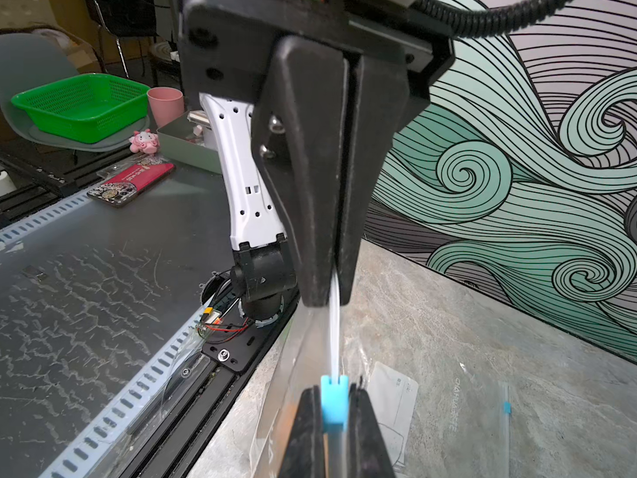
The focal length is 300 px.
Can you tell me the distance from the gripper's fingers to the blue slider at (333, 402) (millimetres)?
8 millimetres.
